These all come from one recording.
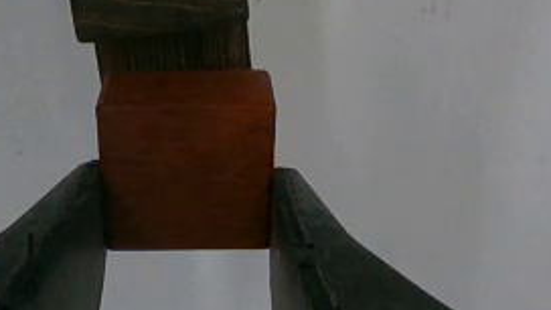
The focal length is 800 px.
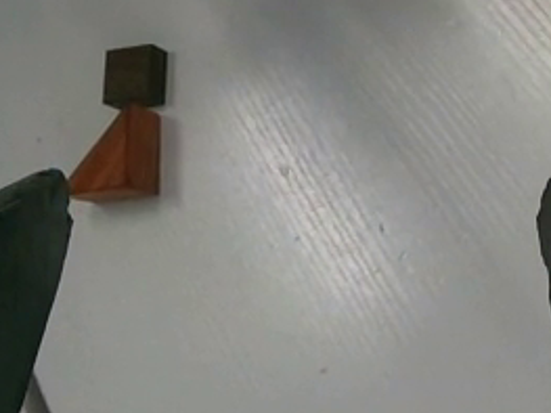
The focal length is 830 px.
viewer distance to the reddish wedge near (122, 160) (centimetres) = 40
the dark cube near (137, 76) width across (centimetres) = 3
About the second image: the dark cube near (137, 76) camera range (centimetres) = 42
